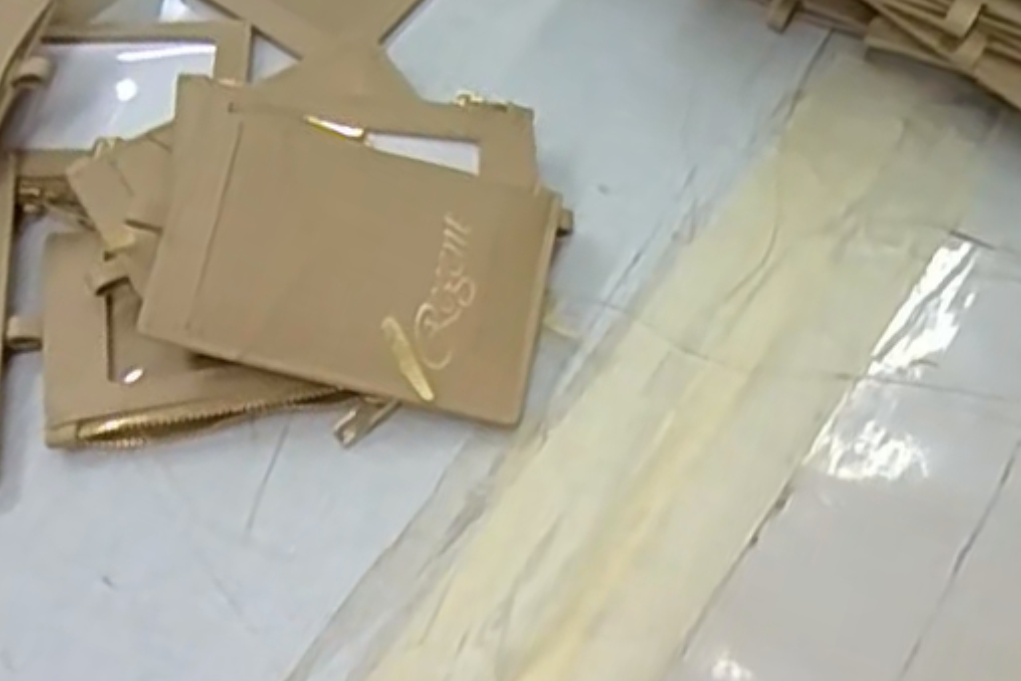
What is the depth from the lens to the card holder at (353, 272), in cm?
34.3
